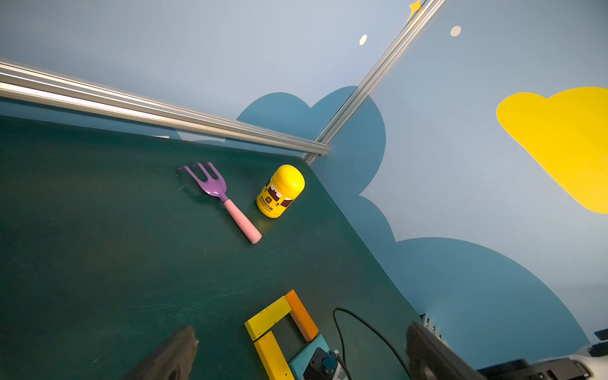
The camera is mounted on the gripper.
Compared with the fingertips, the orange block @ (298, 313) sits off to the side by 0.003 metres to the left.
The separation between the fingertips and the yellow jar measures 0.362 metres.
The forward distance from the fingertips along the tool axis to the orange block @ (298, 313) is 0.197 metres.
From the fingertips, the distance to the back yellow block @ (262, 321) comes to 0.277 metres.
